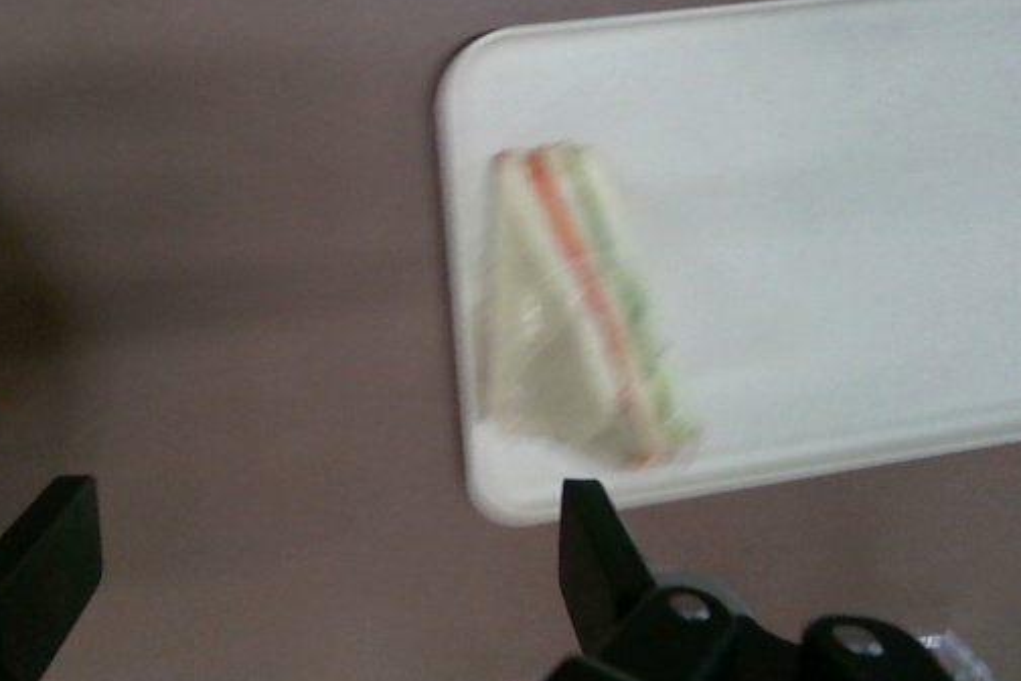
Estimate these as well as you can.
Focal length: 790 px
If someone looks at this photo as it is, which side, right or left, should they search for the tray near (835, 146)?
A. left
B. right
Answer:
B. right
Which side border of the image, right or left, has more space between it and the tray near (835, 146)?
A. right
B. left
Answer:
B. left
